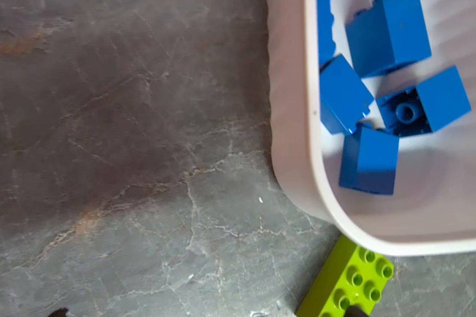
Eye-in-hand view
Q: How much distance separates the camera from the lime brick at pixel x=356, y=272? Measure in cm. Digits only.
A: 17.5
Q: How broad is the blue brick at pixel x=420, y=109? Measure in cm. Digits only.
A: 3.0
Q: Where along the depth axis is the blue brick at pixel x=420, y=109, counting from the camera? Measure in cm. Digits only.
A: 18.6
